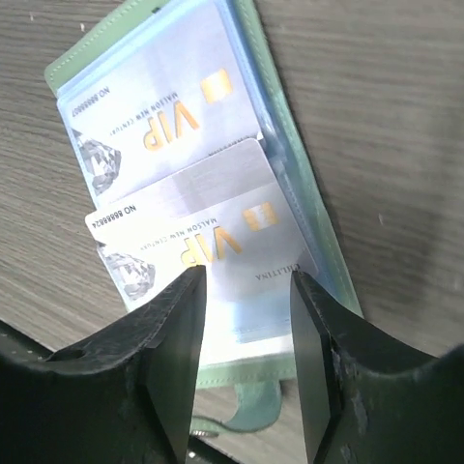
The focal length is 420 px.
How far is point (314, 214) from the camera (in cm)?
14.5
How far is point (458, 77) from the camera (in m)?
0.12
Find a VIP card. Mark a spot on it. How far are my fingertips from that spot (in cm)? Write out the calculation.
Where the fingertips would meet: pixel (244, 280), depth ≈ 14.9 cm
VIP card: pixel (160, 108), depth ≈ 15.9 cm
Forward = object depth - fingertip depth = 15.9 - 14.9 = 1.0 cm
Right of the fingertips ≈ -3.2 cm
Down from the fingertips ≈ -6.4 cm
Distance = √(forward² + right² + down²) = √(1.0² + (-3.2)² + (-6.4)²) = 7.2 cm
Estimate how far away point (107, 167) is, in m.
0.18
